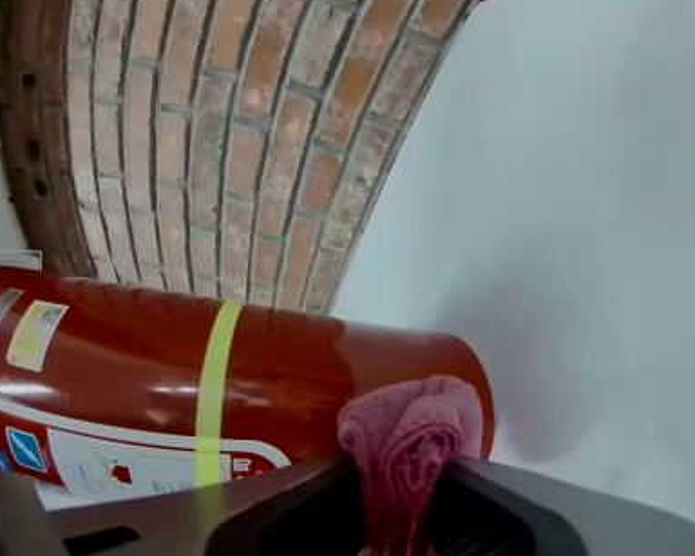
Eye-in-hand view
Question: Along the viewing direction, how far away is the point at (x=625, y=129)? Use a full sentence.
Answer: The z-distance from the camera to the point at (x=625, y=129) is 8.7 cm.

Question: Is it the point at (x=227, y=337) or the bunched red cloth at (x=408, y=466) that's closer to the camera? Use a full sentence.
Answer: Out of the point at (x=227, y=337) and the bunched red cloth at (x=408, y=466), closest to the camera is the bunched red cloth at (x=408, y=466).

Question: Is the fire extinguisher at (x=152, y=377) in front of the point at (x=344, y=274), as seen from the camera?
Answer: Yes.

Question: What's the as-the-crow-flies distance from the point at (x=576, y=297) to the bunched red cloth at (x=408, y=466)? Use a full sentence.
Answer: Taking depth into account, the point at (x=576, y=297) and the bunched red cloth at (x=408, y=466) are 10.7 cm apart.

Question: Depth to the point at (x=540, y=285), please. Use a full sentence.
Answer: The estimated depth of the point at (x=540, y=285) from the camera is 12.4 cm.

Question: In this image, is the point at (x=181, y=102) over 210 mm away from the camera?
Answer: Yes.

